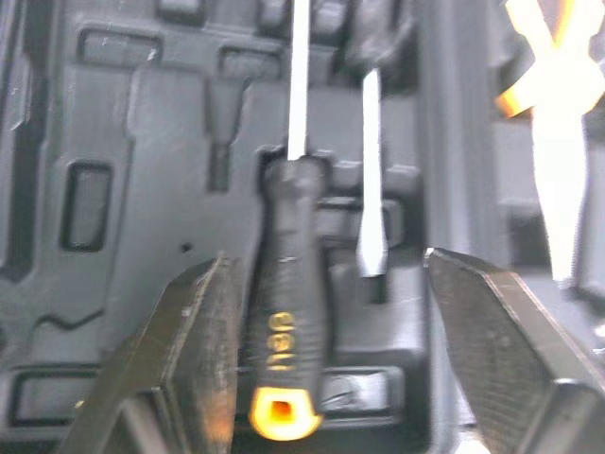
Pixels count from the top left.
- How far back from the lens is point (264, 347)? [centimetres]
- About 11 centimetres
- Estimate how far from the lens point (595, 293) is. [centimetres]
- About 13 centimetres
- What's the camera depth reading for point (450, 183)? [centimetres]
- About 13 centimetres
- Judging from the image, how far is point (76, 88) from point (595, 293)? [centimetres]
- About 19 centimetres
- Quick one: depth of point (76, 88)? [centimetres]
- About 12 centimetres
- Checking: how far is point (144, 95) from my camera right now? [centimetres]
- About 12 centimetres
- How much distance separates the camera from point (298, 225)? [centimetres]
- About 12 centimetres
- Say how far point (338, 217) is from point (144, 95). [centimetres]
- About 8 centimetres
